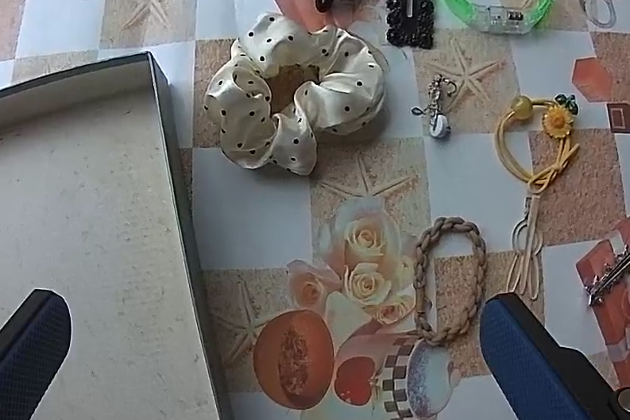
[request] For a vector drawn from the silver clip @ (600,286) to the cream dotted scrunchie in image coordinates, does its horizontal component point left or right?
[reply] left
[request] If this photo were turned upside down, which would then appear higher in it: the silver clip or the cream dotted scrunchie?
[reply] the silver clip
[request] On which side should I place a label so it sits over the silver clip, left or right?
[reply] right
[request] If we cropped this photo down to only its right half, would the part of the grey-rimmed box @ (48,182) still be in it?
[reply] no
